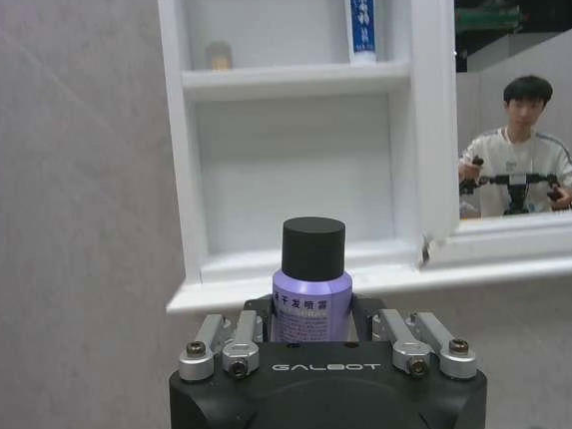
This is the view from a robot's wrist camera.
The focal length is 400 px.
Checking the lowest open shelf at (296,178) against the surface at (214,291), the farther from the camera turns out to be the lowest open shelf at (296,178).
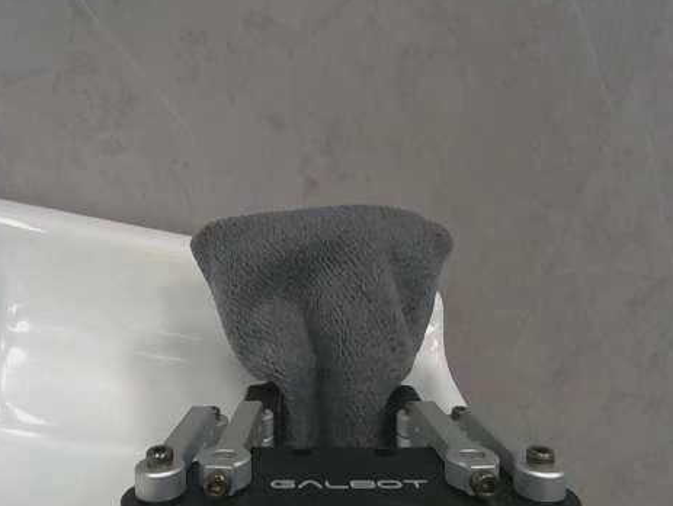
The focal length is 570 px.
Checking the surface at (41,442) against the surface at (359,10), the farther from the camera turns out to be the surface at (359,10).
